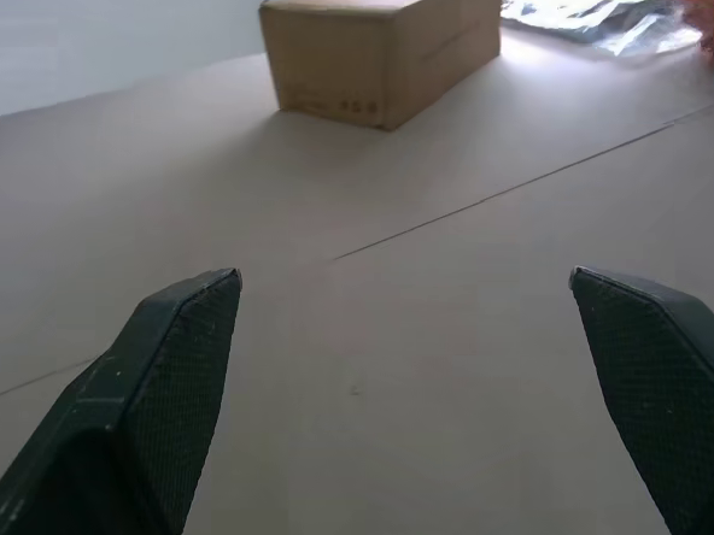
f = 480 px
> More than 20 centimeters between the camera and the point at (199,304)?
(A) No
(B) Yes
(A) No
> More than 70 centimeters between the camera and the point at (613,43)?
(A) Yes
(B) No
(B) No
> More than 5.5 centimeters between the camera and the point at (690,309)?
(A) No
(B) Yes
(B) Yes
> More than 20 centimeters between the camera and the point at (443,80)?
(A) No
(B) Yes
(B) Yes
